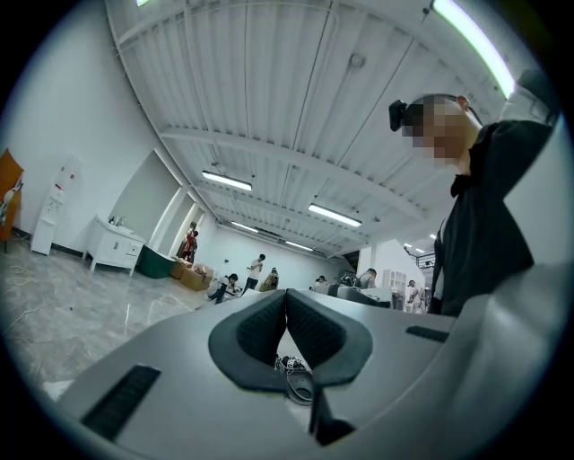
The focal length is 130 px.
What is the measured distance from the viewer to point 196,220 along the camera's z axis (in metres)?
4.639

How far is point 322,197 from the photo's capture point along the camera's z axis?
9.372ft

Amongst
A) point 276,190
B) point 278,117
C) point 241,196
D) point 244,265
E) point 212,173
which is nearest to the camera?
point 278,117

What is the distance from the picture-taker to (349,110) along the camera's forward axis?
3.862 ft

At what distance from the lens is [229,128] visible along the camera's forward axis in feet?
6.015

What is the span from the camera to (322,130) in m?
1.535

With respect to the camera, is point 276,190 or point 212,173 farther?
point 276,190

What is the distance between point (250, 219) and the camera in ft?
16.656

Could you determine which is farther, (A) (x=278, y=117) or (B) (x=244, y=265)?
(B) (x=244, y=265)

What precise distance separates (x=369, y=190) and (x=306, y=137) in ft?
4.296

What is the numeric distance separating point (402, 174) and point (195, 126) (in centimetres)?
362.1

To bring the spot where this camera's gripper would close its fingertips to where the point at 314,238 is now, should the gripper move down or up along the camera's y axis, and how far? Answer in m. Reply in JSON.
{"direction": "down", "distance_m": 0.450}

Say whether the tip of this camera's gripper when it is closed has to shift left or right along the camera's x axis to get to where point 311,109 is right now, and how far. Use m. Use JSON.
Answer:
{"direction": "right", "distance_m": 0.295}

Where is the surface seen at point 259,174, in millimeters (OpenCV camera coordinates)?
(-574, -1097, 2773)

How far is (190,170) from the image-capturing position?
125.68 inches

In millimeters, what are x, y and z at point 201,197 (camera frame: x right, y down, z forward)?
(-2985, -1002, 4244)

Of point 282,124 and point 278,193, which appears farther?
point 278,193

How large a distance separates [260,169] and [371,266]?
3.835m

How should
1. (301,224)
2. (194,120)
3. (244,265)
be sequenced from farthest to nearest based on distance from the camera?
(244,265), (301,224), (194,120)

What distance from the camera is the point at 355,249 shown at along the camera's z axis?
4.373 m

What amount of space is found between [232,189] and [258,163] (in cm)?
153.0

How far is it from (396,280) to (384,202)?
11.630ft

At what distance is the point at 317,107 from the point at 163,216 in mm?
4408

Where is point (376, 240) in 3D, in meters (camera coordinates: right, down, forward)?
(2.565, 0.418, 3.431)

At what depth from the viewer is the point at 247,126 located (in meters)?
1.736

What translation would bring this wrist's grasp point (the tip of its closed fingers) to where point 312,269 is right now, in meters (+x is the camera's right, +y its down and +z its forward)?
(1.050, 1.735, 5.133)

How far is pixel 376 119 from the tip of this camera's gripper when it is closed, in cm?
194.9
